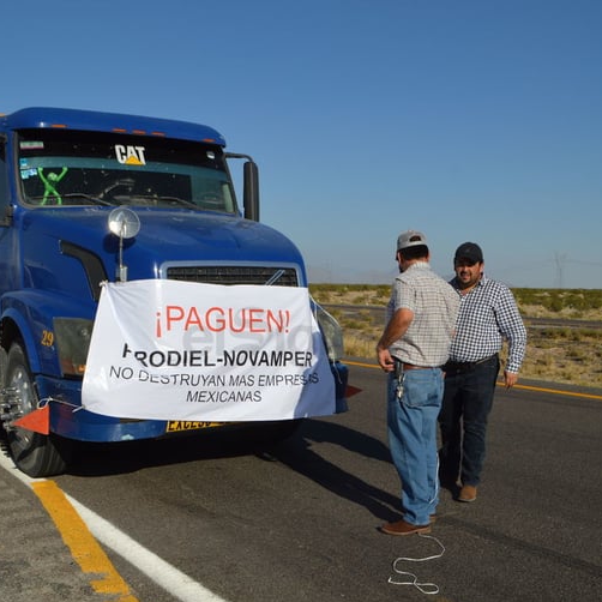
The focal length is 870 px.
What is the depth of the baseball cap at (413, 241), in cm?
534.8
